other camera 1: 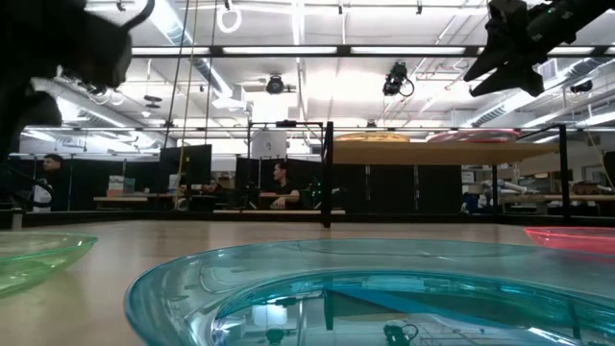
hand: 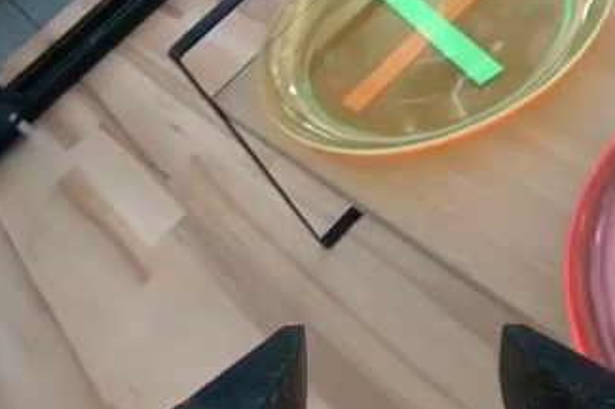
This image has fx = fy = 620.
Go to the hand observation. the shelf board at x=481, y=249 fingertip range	103 millimeters
